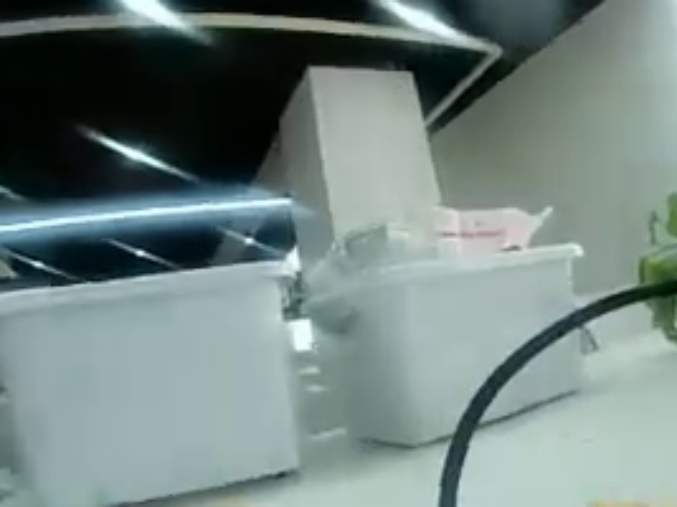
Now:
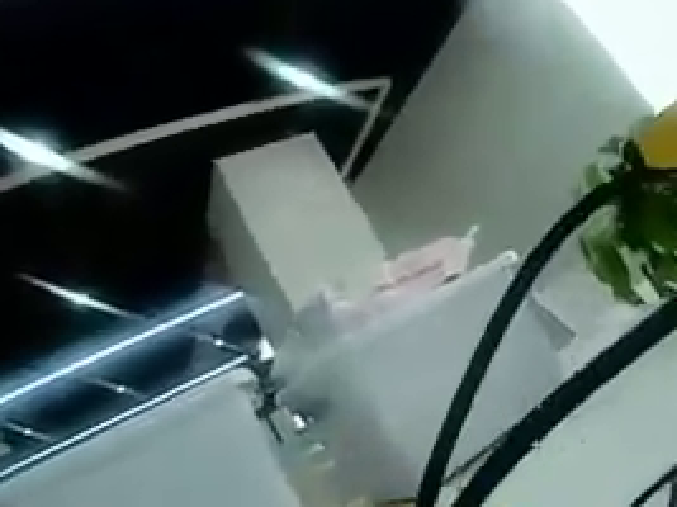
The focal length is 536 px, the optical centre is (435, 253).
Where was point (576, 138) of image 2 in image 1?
[667, 163]
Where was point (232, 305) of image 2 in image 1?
[275, 209]
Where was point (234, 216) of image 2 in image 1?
[309, 126]
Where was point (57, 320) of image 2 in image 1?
[98, 169]
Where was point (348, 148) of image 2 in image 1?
[440, 98]
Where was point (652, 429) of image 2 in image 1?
[665, 457]
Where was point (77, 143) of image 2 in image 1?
[184, 7]
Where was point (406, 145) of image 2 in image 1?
[495, 116]
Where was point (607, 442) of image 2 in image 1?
[615, 455]
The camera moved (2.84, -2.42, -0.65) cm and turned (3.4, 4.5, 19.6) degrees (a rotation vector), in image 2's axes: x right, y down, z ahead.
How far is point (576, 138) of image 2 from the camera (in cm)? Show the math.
Match in image 1: (667, 163)
Lens distortion: too large to triangulate
Estimated depth: about 282.7 cm
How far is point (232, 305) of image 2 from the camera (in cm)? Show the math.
Match in image 1: (275, 209)
Lens distortion: too large to triangulate
Estimated depth: about 460.8 cm
